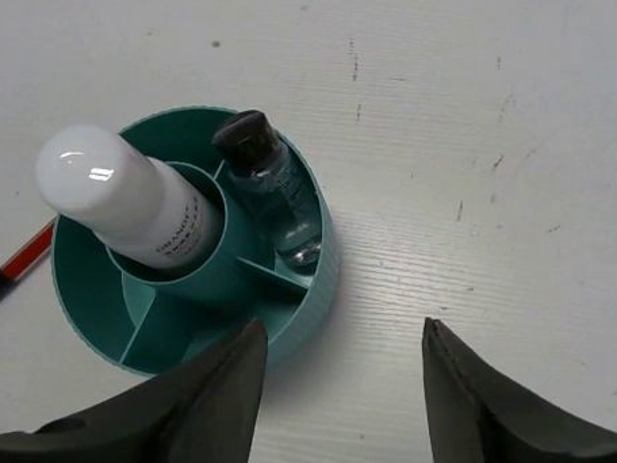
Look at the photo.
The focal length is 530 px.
the white bottle at (138, 205) aperture needed: 0.04 meters
the white bottle at (138, 205) depth from viewpoint: 0.20 meters
